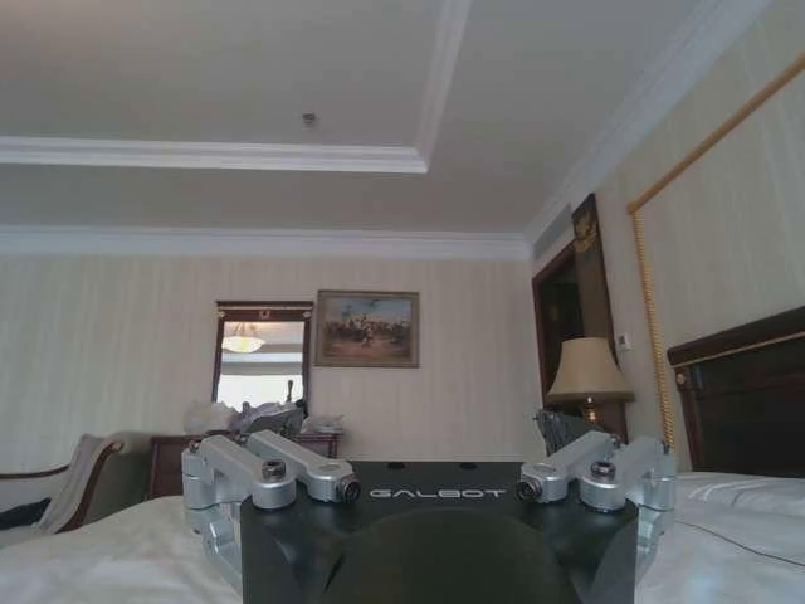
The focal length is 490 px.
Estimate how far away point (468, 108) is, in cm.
261.0
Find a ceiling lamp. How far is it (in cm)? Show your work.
Position in the image: (244, 340)
Endpoints: (226, 349), (256, 330)
Apparent size = sqrt((256 - 226)**2 + (349 - 330)**2) = 36 px
Real size ~ 26.0 cm
Distance from the camera = focal length * real size / apparent size = 490 * 26.0 / 36 = 353.9 cm
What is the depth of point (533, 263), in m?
4.060
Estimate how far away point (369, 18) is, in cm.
217.5
